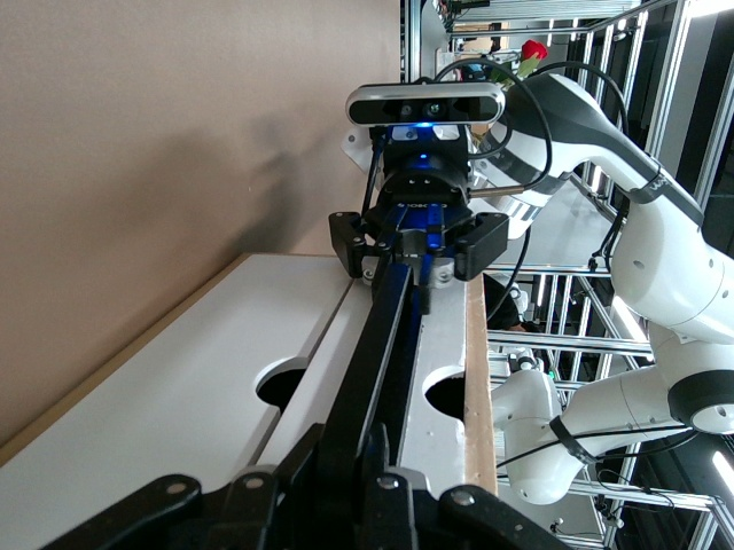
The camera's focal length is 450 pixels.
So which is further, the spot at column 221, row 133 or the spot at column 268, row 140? the spot at column 268, row 140
